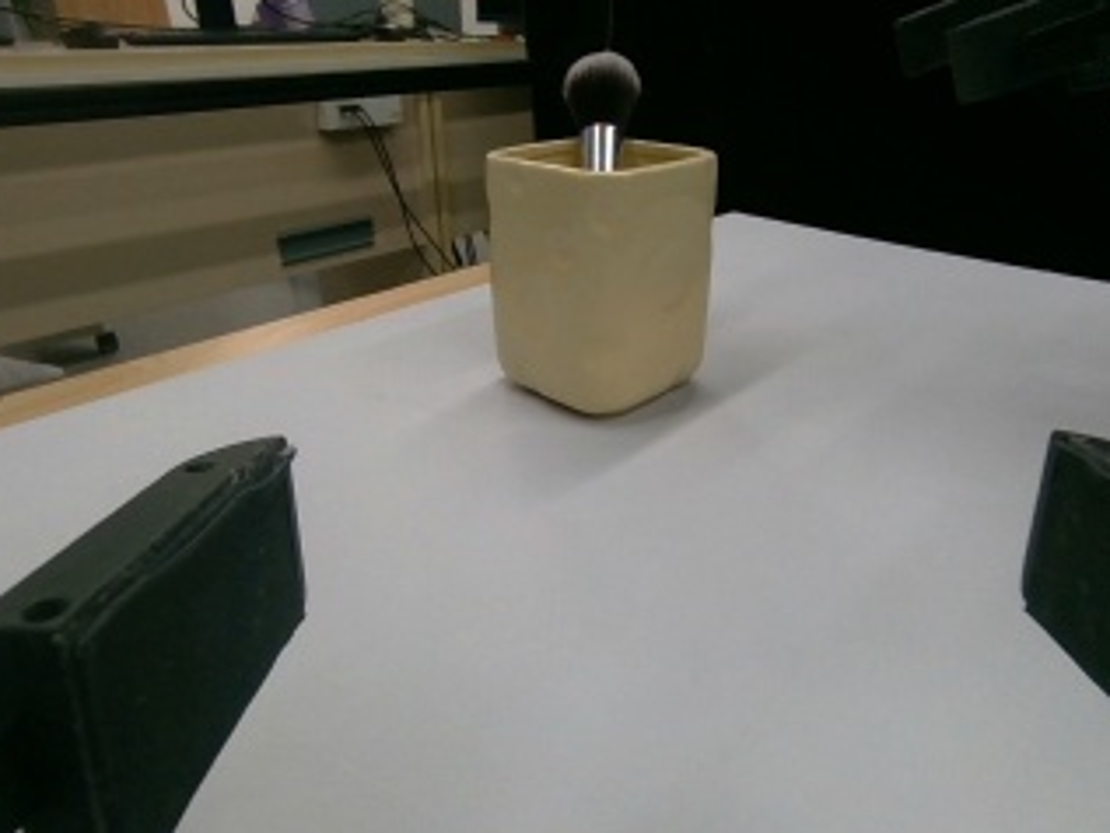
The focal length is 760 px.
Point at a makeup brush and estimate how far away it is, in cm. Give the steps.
Location: (600, 89)
Endpoints: (572, 110), (632, 110)
Size in pixels = 632 - 572 = 60 px
Physical size ≈ 2.8 cm
Depth = focal length · physical size / size in pixels = 760 · 2.8 / 60 = 35.5 cm
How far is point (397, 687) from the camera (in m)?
0.206
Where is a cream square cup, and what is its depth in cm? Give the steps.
Location: (600, 232)
Endpoints: (602, 173), (602, 414)
Size in pixels = 414 - 173 = 241 px
Physical size ≈ 10.3 cm
Depth = focal length · physical size / size in pixels = 760 · 10.3 / 241 = 32.5 cm
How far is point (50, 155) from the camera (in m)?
1.164
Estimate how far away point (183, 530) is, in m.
0.072
